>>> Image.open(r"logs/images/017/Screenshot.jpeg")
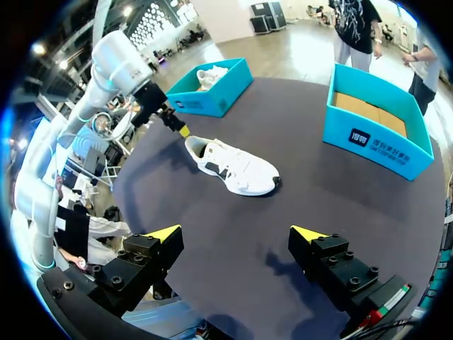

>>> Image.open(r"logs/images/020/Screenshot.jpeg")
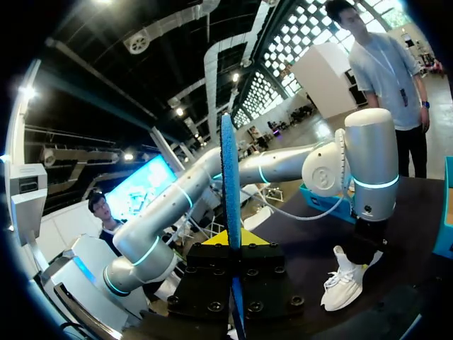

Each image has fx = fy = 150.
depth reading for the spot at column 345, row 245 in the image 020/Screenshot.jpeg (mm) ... 415
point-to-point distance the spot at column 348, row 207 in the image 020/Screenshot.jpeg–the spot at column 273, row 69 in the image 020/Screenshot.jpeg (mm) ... 7784
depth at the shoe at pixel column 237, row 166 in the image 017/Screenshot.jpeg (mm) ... 381
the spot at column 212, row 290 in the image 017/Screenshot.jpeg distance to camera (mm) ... 317
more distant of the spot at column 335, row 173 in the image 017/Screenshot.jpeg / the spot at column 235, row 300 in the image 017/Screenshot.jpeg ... spot at column 335, row 173 in the image 017/Screenshot.jpeg
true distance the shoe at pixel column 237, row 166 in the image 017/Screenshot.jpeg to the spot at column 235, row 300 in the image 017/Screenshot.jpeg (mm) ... 360
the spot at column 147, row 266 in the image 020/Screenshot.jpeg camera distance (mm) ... 273
